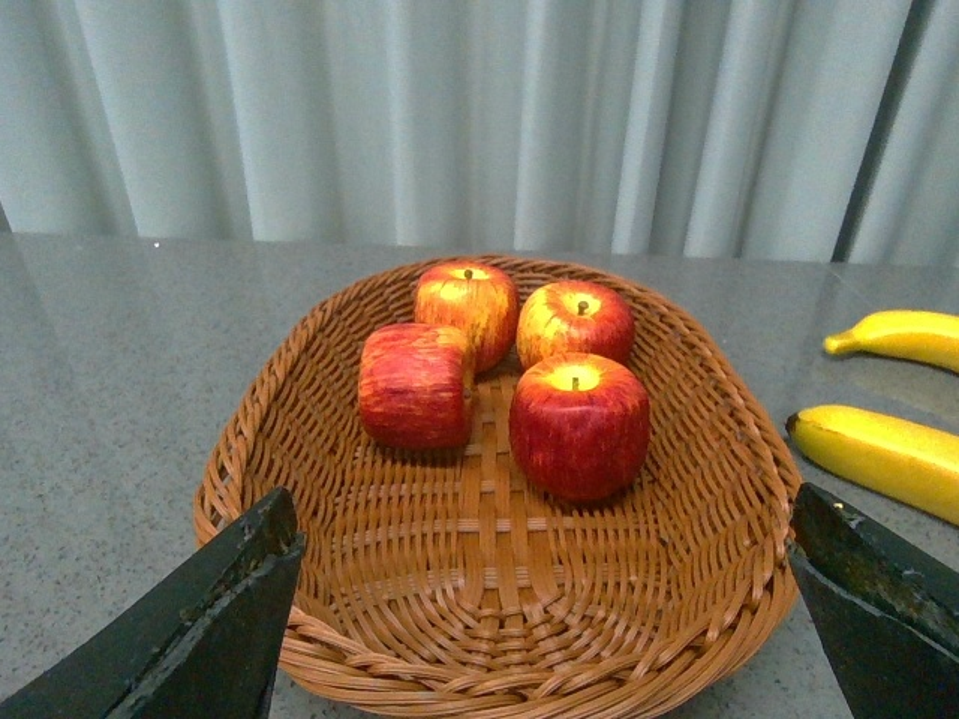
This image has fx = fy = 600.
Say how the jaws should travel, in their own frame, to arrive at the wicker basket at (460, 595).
left: 2 centimeters, then down: 14 centimeters, then forward: 9 centimeters

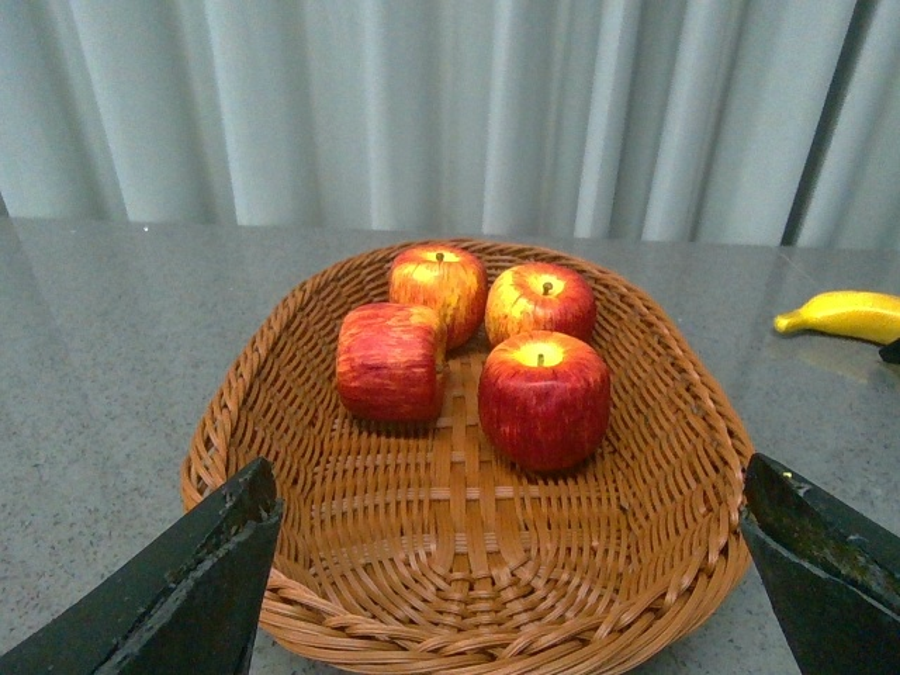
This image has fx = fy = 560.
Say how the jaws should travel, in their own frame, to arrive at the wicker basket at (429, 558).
left: 2 centimeters, then down: 14 centimeters, then forward: 9 centimeters

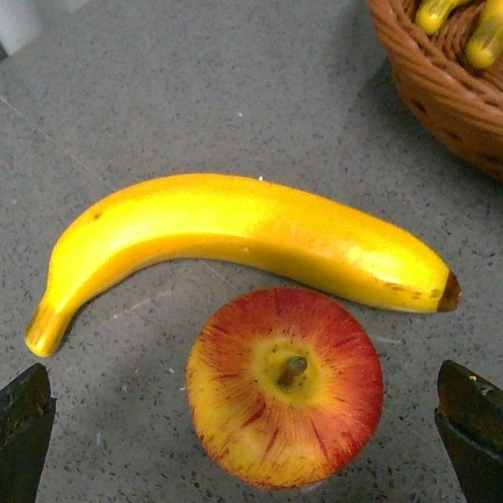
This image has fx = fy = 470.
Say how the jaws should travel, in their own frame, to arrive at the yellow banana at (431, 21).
right: 12 centimeters, then up: 6 centimeters, then forward: 20 centimeters

